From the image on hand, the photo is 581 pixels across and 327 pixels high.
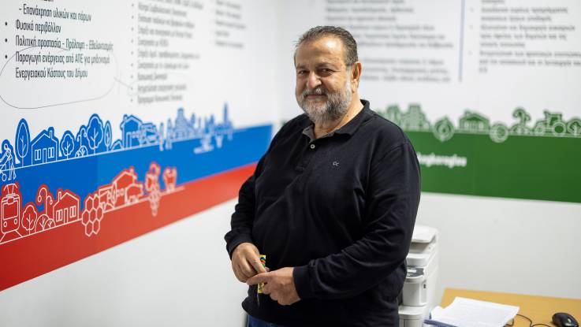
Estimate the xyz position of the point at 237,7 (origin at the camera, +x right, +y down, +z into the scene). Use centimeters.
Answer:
(-28, -84, 325)

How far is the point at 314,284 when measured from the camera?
154 cm

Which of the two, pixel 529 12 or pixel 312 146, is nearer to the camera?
pixel 312 146

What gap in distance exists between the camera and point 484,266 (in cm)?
348

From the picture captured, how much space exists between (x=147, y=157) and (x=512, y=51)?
6.83 feet

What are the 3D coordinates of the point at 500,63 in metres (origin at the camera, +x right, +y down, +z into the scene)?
(1.16, -0.56, 3.35)

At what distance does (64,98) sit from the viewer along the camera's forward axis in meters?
1.99

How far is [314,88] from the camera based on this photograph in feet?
5.65

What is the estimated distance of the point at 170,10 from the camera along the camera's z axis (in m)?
2.60

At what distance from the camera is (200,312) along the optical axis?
9.81 feet

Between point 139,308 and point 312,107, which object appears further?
point 139,308

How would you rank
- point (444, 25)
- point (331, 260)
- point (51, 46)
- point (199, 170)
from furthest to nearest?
point (444, 25) > point (199, 170) > point (51, 46) > point (331, 260)

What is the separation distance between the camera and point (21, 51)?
1.80 metres

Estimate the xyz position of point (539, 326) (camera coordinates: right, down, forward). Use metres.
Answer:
(0.87, 0.57, 2.11)

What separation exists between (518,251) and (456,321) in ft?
5.03

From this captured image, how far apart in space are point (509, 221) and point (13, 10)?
273 cm

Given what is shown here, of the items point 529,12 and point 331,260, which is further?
point 529,12

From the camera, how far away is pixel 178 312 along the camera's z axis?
9.16 ft

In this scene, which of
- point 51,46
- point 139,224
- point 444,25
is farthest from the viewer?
point 444,25

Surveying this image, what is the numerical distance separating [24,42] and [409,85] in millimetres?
2291

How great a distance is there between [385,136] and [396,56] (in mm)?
2027

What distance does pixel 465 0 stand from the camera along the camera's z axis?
3.38m

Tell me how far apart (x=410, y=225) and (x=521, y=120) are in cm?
204
